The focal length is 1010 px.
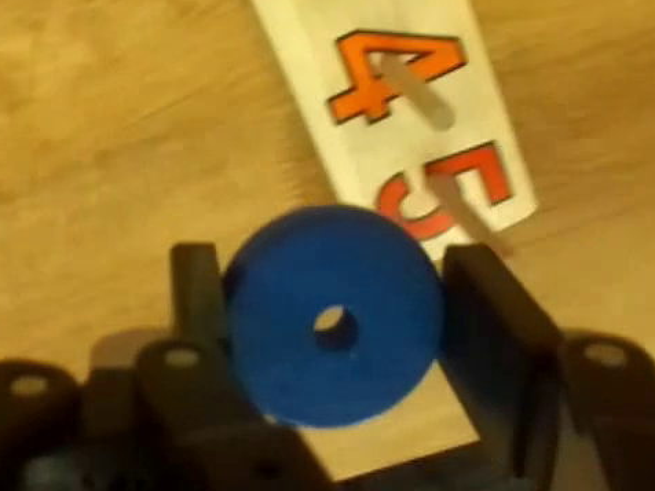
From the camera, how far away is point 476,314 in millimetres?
161

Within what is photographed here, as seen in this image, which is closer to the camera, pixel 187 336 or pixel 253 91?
pixel 187 336

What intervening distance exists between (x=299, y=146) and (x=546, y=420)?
170 millimetres

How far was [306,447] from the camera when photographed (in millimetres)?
101

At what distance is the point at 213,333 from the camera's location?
0.442 feet

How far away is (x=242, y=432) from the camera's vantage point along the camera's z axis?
0.10 meters

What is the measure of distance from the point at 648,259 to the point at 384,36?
0.407 feet

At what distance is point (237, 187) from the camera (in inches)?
11.77

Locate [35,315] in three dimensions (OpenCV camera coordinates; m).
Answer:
(-0.090, 0.022, 0.302)

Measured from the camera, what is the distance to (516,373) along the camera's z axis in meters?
0.15

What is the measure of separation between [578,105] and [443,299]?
0.16 meters

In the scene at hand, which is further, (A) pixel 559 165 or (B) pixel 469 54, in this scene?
(A) pixel 559 165

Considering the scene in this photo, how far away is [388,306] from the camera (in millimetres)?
172

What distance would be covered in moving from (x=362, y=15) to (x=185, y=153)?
0.06 metres

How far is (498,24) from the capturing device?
0.29 m

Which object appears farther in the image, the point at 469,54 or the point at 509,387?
the point at 469,54

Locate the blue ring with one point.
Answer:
(333, 264)

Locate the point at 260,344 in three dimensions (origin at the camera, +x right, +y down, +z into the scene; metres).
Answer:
(-0.011, 0.016, 0.168)
